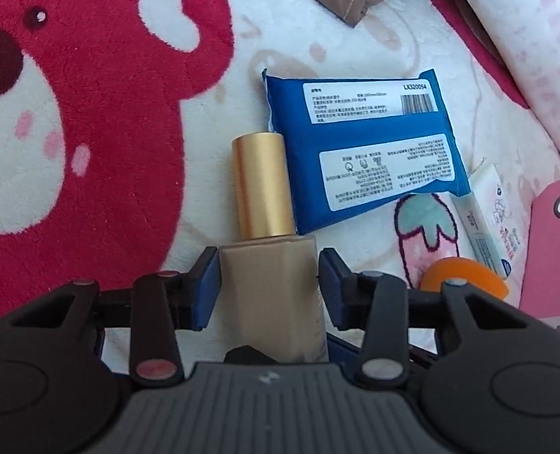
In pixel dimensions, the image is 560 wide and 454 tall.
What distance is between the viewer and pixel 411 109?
213mm

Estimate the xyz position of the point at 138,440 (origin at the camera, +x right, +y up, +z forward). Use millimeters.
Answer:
(-21, -34, 49)

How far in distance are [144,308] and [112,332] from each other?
0.219 ft

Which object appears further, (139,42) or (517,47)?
(517,47)

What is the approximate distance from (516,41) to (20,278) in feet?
1.249

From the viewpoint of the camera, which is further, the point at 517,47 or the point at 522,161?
the point at 522,161

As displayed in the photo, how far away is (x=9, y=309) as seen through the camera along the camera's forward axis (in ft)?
0.393

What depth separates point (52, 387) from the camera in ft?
0.182

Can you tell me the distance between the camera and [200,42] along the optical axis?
17.4 cm

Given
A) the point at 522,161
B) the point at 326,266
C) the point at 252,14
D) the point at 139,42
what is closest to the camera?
the point at 326,266

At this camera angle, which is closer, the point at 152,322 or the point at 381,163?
the point at 152,322

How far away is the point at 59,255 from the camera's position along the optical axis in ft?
0.438

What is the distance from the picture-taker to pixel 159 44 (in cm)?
16.2

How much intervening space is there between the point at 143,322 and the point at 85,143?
97 mm

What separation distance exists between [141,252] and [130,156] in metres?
0.041

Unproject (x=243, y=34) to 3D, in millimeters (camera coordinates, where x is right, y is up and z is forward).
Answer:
(-20, 103, 187)

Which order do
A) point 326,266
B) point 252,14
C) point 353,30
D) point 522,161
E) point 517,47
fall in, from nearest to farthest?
point 326,266
point 252,14
point 353,30
point 517,47
point 522,161

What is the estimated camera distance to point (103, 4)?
147 mm

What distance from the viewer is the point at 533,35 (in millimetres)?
247

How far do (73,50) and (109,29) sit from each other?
2.1 centimetres

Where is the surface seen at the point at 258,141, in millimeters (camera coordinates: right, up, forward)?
(-8, 33, 146)

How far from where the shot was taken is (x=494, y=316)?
0.084 metres

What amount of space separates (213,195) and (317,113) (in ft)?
0.225
